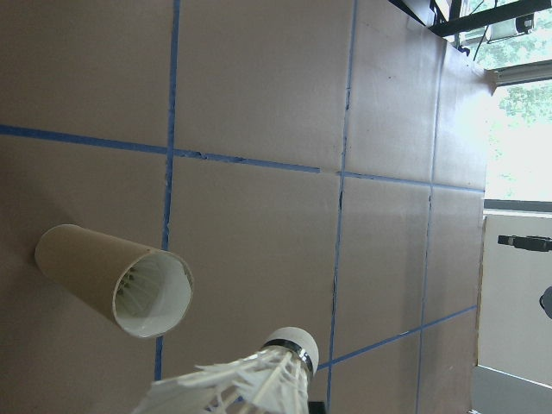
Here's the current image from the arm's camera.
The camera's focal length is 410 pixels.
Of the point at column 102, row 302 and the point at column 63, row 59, the point at column 63, row 59 is lower.
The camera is 52 cm above the tabletop.
